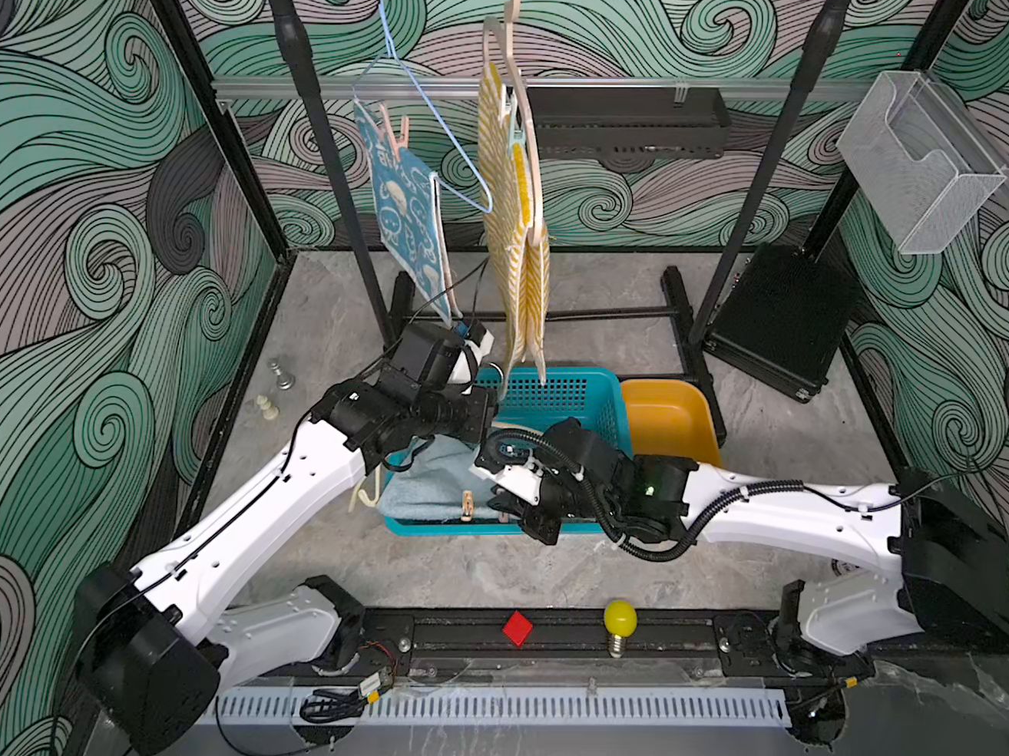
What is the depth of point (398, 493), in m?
0.773
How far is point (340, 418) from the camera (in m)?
0.529
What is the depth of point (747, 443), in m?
0.949
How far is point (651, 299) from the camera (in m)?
1.155
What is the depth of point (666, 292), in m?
1.143
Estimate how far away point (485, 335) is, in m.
0.717
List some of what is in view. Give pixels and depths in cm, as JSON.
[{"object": "yellow striped towel", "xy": [523, 272], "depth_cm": 64.1}, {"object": "black clothes rack", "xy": [701, 319], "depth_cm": 97.6}, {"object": "silver chess pawn", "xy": [286, 381], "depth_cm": 100.4}]
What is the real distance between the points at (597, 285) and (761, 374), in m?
0.362
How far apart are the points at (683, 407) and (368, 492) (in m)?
0.544
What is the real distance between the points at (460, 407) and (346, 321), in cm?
54.0
